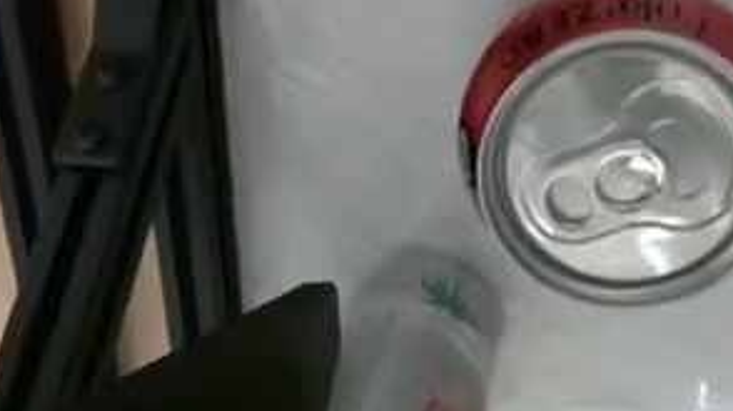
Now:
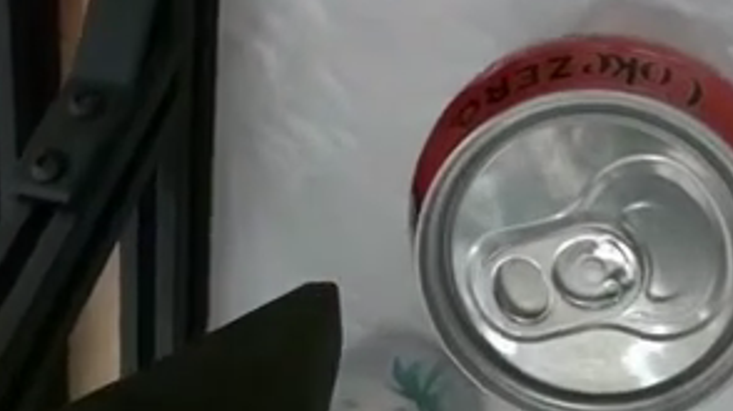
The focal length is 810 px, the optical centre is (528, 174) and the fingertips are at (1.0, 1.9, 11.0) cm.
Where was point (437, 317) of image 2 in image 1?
[499, 230]
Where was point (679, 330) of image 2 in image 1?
[700, 221]
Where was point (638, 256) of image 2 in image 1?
[666, 164]
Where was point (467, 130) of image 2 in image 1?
[513, 73]
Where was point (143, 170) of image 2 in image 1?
[171, 128]
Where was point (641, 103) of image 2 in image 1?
[660, 38]
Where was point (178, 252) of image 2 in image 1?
[207, 199]
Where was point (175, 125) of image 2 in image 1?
[191, 83]
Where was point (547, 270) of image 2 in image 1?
[590, 183]
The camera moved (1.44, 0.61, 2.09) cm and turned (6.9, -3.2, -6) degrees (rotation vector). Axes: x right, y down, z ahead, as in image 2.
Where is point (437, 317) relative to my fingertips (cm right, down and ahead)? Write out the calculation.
Same point in image 1: (499, 230)
Lens distortion: small
Without the rotation = (499, 230) rotated by (-6.9, 3.2, 6) degrees = (533, 328)
Parallax in x = 533 − 437 = 96 px
Pixels from centre = 533 − 528 = 5 px
Depth = (focal length × move right − pixels from centre × move ahead) ÷ parallax = (810 × 1.44 − 5 × 2.09) ÷ 96 = (1166.4 − 10.45) ÷ 96 = 1155.95 ÷ 96 = 12.0 cm
Right of the camera = (x − centre x) × depth ÷ focal length = (437 − 528) × 12.0 ÷ 810 = -1.3 cm
Down from the camera = (y − centre y) × depth ÷ focal length = (317 − 174) × 12.0 ÷ 810 = 2.1 cm
Offset = (right, down, depth) − fingertips = (-1.3, 2.1, 12.0) − (1.0, 1.9, 11.0) = (-2.3, 0.2, 1.0) cm
If I closed now, would that point be between the fingertips? maybe
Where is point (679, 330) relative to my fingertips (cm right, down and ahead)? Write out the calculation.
Same point in image 1: (700, 221)
Lens distortion: small
Without the rotation = (700, 221) rotated by (-6.9, 3.2, 6) degrees = (740, 342)
Parallax in x = 740 − 679 = 61 px
Pixels from centre = 740 − 528 = 212 px
Depth = (focal length × move right − pixels from centre × move ahead) ÷ parallax = (810 × 1.44 − 212 × 2.09) ÷ 61 = (1166.4 − 443.08) ÷ 61 = 723.32 ÷ 61 = 11.9 cm
Right of the camera = (x − centre x) × depth ÷ focal length = (679 − 528) × 11.9 ÷ 810 = 2.2 cm
Down from the camera = (y − centre y) × depth ÷ focal length = (330 − 174) × 11.9 ÷ 810 = 2.3 cm
Offset = (right, down, depth) − fingertips = (2.2, 2.3, 11.9) − (1.0, 1.9, 11.0) = (1.2, 0.4, 0.9) cm
If I closed now, would that point be between the fingertips? maybe
